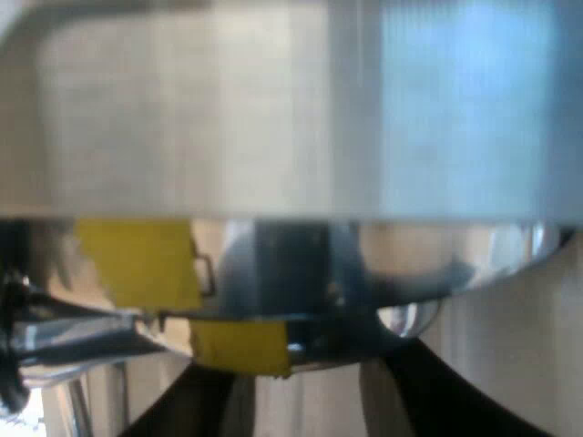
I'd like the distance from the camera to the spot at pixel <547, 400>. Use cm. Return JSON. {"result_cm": 17.0}
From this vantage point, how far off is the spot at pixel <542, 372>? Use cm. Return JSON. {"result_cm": 16.9}
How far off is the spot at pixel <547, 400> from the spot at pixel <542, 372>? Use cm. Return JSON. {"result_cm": 0.9}
